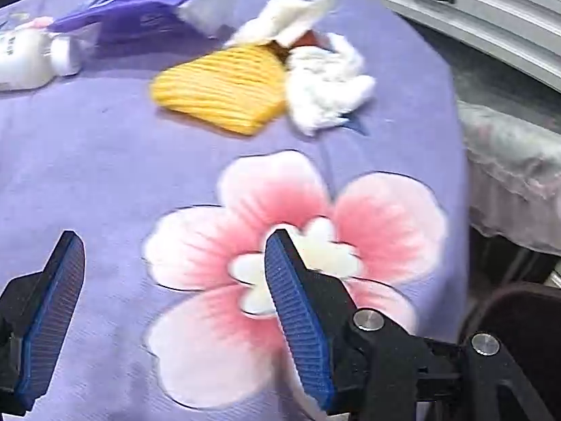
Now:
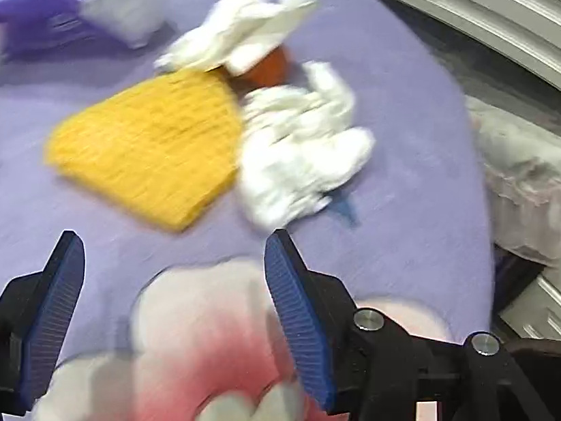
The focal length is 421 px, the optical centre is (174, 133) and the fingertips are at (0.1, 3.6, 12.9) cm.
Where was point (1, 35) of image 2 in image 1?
[97, 30]
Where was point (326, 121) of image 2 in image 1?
[343, 70]
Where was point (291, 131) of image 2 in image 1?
[319, 72]
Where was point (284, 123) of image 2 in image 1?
[314, 67]
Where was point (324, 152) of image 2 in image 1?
[342, 87]
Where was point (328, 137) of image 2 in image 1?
[345, 79]
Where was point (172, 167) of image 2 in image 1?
[240, 98]
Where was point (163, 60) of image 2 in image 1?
[231, 40]
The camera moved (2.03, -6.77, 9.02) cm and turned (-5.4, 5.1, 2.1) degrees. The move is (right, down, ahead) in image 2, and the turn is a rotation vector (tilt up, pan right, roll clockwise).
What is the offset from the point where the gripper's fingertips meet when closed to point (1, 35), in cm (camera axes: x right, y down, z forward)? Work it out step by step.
Match in image 1: (97, 30)
Lens distortion: too large to triangulate
Depth by eye ≈ 29.0 cm
Right of the camera ≈ -13.0 cm
Down from the camera ≈ -7.4 cm
From the fingertips = (right, down, depth) - fingertips = (-13.0, -7.4, 29.0) - (0.1, 3.6, 12.9) = (-13.1, -11.0, 16.1) cm
Would closing now pinch that exact spot? no
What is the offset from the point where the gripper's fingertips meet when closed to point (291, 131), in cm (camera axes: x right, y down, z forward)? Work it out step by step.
Match in image 1: (319, 72)
Lens distortion: small
With the camera's turn undone = (319, 72) rotated by (5.4, -5.1, -2.1) degrees = (277, 28)
Disparity in y = 28 - 131 = -103 px
Pixels from centre = 28 - 133 = -105 px
Depth = (focal length × move down - pixels from centre × move ahead) / disparity = (421 × (-6.77) - (-105) × 9.02) / (-103) = (-2850.17 - (-947.1)) / (-103) = -1903.07 / (-103) = 18.5 cm
Right of the camera ≈ 5.3 cm
Down from the camera ≈ -0.1 cm
From the fingertips = (right, down, depth) - fingertips = (5.3, -0.1, 18.5) - (0.1, 3.6, 12.9) = (5.2, -3.7, 5.6) cm
Would closing now pinch that exact spot? no
